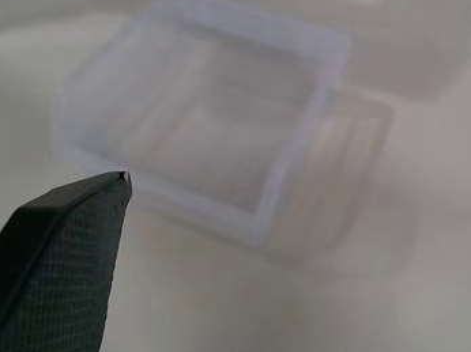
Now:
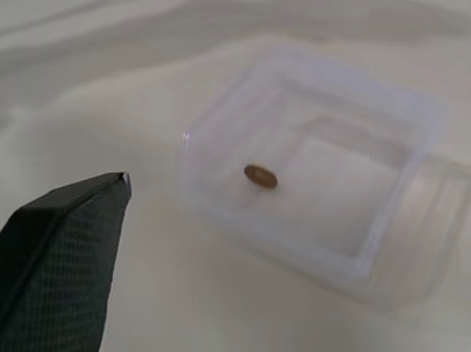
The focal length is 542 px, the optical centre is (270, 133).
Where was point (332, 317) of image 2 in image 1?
[231, 277]
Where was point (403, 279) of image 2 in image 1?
[309, 228]
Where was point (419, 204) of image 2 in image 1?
[328, 146]
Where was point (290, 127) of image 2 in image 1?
[188, 70]
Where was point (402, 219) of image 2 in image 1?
[309, 164]
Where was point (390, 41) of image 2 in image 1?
out of view
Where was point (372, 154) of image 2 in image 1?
[277, 95]
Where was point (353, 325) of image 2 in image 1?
[254, 283]
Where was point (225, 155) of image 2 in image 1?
[114, 107]
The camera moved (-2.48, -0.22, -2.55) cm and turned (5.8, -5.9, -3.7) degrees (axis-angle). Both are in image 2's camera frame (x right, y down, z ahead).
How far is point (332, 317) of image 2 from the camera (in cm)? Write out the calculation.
Match in image 1: (231, 277)
Lens distortion: small
Corrected for the turn = (231, 277) rotated by (-5.8, 5.9, 3.7) degrees = (275, 336)
Disparity in x = 275 - 332 = -57 px
Pixels from centre = 275 - 270 = 5 px
Depth = (focal length * move right - pixels from centre * move ahead) / disparity = (542 * (-2.48) - 5 * (-2.55)) / (-57) = (-1344.16 - (-12.75)) / (-57) = -1331.41 / (-57) = 23.4 cm
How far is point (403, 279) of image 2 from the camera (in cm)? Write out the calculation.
Match in image 1: (309, 228)
Lens distortion: small
Corrected for the turn = (309, 228) rotated by (-5.8, 5.9, 3.7) degrees = (359, 292)
Disparity in x = 359 - 403 = -44 px
Pixels from centre = 359 - 270 = 89 px
Depth = (focal length * move right - pixels from centre * move ahead) / disparity = (542 * (-2.48) - 89 * (-2.55)) / (-44) = (-1344.16 - (-226.95)) / (-44) = -1117.21 / (-44) = 25.4 cm
